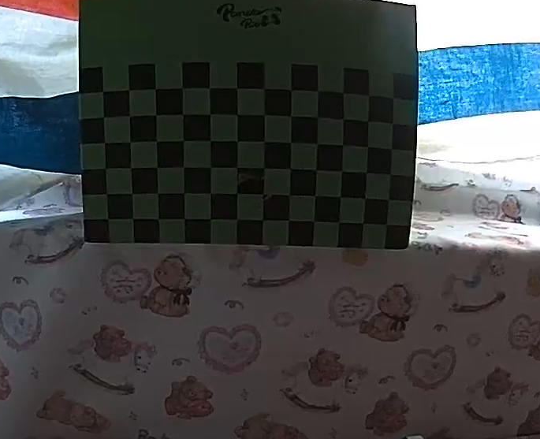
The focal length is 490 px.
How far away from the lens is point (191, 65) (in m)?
0.229

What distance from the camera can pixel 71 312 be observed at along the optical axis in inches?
10.33

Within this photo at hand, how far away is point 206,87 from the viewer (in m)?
0.232

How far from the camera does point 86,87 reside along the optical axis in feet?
0.744

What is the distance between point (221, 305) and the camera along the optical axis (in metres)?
0.274

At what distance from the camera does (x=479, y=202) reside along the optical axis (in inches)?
15.67

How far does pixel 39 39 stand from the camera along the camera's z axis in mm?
285

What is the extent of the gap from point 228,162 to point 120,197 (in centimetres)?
5.8

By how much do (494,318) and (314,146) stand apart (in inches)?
6.65

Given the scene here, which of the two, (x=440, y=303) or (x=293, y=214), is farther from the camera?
(x=440, y=303)

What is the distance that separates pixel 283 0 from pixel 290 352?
0.198 m

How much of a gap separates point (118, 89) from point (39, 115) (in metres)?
0.102

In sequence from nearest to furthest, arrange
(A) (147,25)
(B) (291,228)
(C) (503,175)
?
(A) (147,25) → (B) (291,228) → (C) (503,175)

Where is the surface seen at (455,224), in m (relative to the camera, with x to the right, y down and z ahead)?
(0.141, 0.000, 0.350)

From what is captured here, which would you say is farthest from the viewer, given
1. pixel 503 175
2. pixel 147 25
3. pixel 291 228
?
pixel 503 175

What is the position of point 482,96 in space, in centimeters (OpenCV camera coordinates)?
(19.0, -11.2, 39.1)

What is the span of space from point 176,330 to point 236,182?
3.82 inches

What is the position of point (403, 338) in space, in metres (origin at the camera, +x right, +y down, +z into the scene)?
(0.085, 0.071, 0.289)

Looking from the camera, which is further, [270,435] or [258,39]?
[270,435]

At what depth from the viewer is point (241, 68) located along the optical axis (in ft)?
0.761

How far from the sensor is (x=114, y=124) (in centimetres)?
23.2

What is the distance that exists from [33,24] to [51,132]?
76 mm

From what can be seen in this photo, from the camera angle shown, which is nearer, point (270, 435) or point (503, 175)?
point (270, 435)
